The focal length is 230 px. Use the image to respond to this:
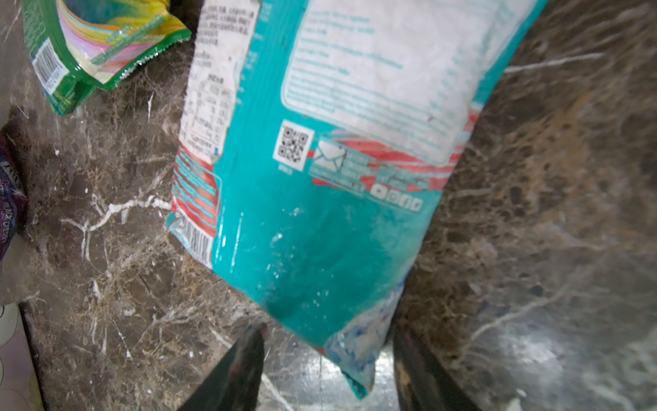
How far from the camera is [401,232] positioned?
71 mm

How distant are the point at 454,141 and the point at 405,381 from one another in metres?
0.08

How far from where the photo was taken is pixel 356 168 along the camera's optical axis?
0.227 feet

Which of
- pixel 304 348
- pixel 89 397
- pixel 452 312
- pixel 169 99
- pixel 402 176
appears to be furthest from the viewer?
pixel 89 397

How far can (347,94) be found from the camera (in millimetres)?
68

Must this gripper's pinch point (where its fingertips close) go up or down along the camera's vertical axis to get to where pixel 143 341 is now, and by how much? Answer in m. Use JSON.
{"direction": "down", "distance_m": 0.045}

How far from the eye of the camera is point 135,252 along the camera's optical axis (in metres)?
0.17

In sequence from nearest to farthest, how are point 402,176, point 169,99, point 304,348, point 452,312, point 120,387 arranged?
point 402,176 → point 452,312 → point 304,348 → point 169,99 → point 120,387

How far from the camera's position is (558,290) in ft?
0.25

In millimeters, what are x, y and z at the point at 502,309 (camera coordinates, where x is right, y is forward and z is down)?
(63, 83, 36)

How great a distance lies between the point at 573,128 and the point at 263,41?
0.340ft

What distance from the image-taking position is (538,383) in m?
0.08

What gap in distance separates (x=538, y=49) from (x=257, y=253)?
4.54 inches

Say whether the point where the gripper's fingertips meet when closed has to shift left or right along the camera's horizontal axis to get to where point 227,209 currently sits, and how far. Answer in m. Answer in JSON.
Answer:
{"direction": "left", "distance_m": 0.038}

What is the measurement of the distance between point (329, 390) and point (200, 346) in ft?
0.29

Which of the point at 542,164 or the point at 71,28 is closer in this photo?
the point at 542,164

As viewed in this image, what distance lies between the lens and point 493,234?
8.3cm

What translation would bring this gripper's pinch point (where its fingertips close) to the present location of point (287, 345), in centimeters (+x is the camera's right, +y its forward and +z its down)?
(-2.0, 2.6, 1.9)

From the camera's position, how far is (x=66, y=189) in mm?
202

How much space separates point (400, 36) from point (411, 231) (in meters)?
0.05

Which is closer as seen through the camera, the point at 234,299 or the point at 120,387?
the point at 234,299

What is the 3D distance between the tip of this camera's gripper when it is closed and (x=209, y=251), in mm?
59

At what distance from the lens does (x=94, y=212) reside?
18.6 cm

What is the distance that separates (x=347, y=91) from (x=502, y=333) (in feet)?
0.31

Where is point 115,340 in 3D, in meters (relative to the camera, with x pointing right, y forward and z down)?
(-0.170, 0.184, 0.103)

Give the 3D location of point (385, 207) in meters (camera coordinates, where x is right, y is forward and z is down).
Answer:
(0.017, 0.070, 0.001)

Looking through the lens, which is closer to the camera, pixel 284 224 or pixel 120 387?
pixel 284 224
